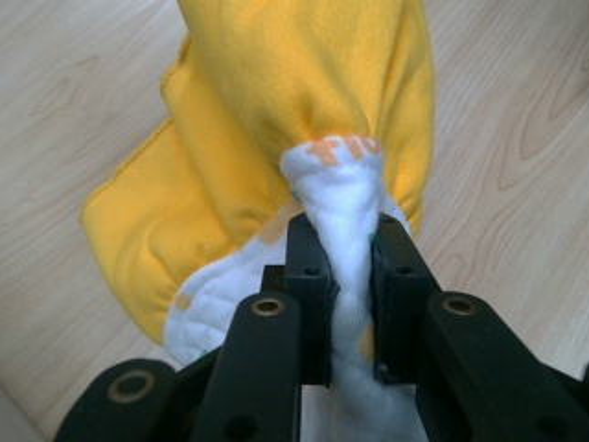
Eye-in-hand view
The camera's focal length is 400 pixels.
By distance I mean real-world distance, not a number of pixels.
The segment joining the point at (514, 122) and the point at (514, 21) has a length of 8.7 centimeters.
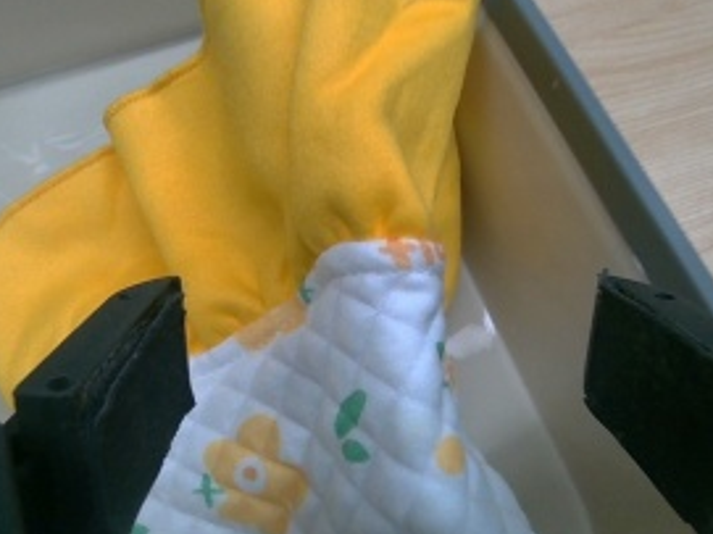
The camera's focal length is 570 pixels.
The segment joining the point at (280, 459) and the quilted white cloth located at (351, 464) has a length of 2.6 centimeters.
